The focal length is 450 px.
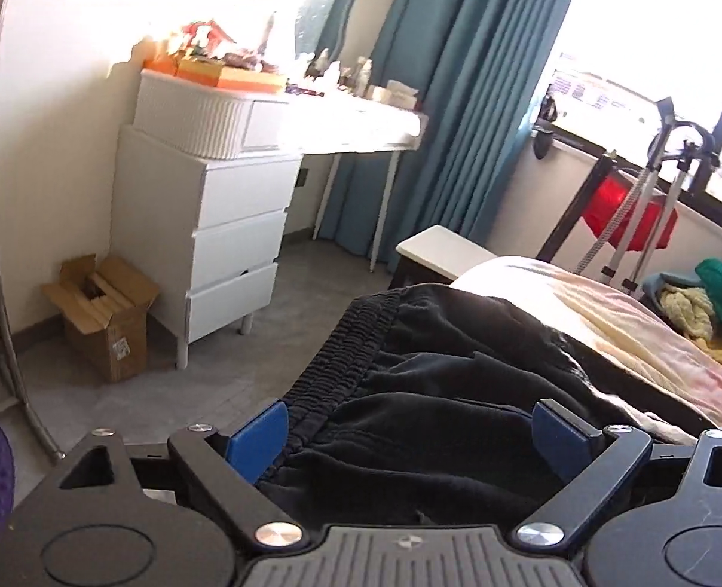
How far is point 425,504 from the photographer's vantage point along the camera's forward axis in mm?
290

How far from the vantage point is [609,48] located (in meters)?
1.660

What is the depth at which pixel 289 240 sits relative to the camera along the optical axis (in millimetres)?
2186

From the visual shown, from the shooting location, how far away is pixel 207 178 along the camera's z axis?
100.8 centimetres

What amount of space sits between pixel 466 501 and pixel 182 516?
0.913 feet

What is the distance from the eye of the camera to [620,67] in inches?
65.47

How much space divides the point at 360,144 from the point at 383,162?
533mm

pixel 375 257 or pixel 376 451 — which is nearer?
pixel 376 451

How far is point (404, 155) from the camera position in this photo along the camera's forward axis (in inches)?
79.43

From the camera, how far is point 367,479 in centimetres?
29.6

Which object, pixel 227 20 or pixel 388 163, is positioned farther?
pixel 388 163

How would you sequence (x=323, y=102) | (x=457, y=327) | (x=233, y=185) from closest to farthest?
1. (x=457, y=327)
2. (x=233, y=185)
3. (x=323, y=102)

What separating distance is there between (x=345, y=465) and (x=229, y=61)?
1.061 m

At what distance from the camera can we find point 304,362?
149.7 centimetres

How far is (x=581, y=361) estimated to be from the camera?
50.7cm

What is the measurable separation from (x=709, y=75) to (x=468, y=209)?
1.384 metres

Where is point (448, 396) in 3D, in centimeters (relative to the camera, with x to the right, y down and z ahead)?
(8.1, 9.7, 40.8)

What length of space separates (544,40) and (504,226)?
2.927 ft

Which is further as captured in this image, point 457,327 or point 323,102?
point 323,102

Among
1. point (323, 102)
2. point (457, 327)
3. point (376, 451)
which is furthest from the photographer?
point (323, 102)

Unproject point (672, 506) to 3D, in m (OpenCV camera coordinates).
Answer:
(0.052, 0.036, 0.056)

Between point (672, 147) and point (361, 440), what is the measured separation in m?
1.406

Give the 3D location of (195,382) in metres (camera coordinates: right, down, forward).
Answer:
(-0.503, 0.264, 1.266)
